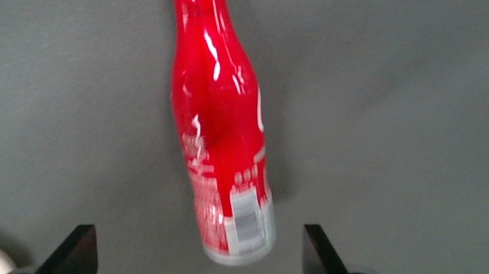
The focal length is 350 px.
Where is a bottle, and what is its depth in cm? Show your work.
Location: (214, 83)
Edges: (172, 111), (260, 101)
Size in pixels = sqrt((260 - 172)^2 + (111 - 101)^2) = 89 px
Physical size: about 4.9 cm
Distance = focal length * physical size / size in pixels = 350 * 4.9 / 89 = 19.3 cm
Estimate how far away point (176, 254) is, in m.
0.267
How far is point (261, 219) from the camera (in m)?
0.206
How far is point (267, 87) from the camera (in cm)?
23.1
